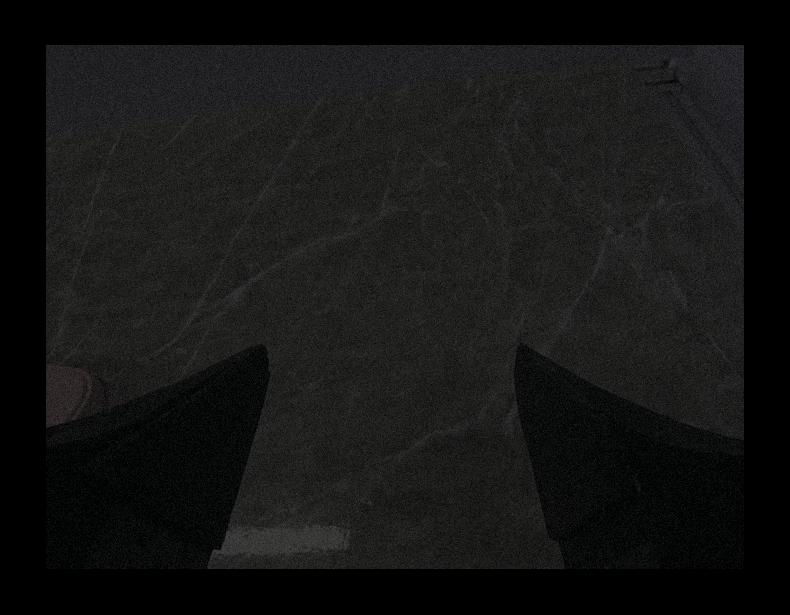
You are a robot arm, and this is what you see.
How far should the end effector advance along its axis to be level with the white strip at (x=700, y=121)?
29.4 cm
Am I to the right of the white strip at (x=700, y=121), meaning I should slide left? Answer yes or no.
No
